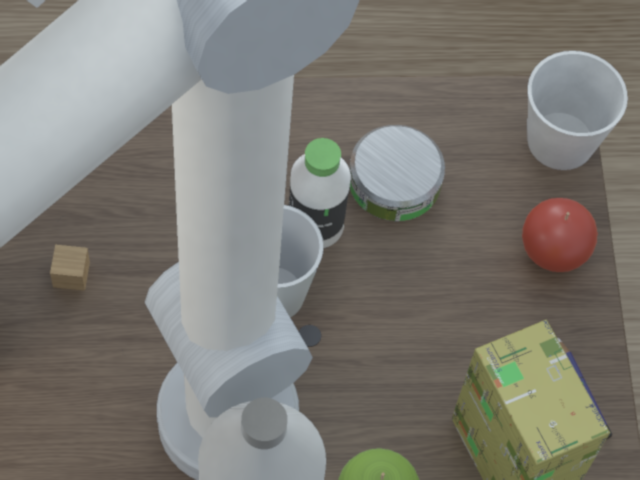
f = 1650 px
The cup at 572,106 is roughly 0.09 m across.
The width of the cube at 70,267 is 0.03 m.
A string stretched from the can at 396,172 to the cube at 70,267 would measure 0.30 m.
